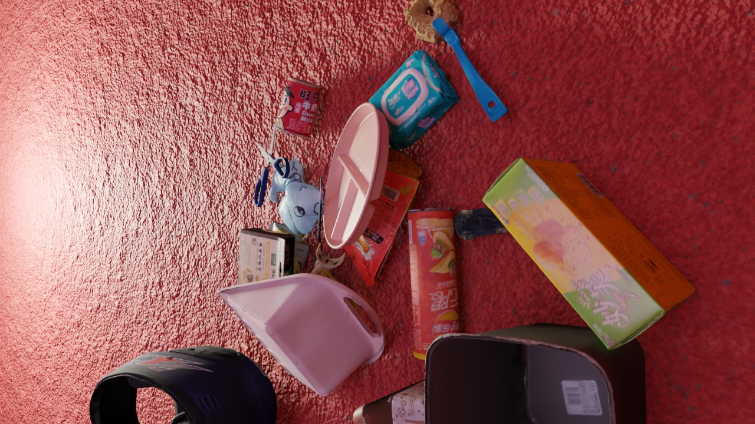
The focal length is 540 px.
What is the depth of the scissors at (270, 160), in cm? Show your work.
Edges: (275, 122), (258, 206)
Real size across the line of sight ≈ 16.2 cm
Size in the image = √((275 - 258)² + (206 - 122)²) = 86 px
Depth = focal length × real size / size in the image = 540 × 16.2 / 86 = 101.7 cm
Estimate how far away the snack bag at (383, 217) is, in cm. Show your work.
Edges: (410, 157), (357, 270)
Real size across the line of sight ≈ 19.9 cm
Size in the image = √((410 - 357)² + (270 - 157)²) = 125 px
Depth = focal length × real size / size in the image = 540 × 19.9 / 125 = 86.0 cm
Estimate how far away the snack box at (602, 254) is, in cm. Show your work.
Edges: (515, 159), (654, 323)
Real size across the line of sight ≈ 24.1 cm
Size in the image = √((654 - 515)² + (323 - 159)²) = 215 px
Depth = focal length × real size / size in the image = 540 × 24.1 / 215 = 60.5 cm
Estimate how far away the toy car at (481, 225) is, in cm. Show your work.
Edges: (455, 230), (501, 222)
Real size across the line of sight ≈ 6.5 cm
Size in the image = √((501 - 455)² + (230 - 222)²) = 47 px
Depth = focal length × real size / size in the image = 540 × 6.5 / 47 = 74.7 cm
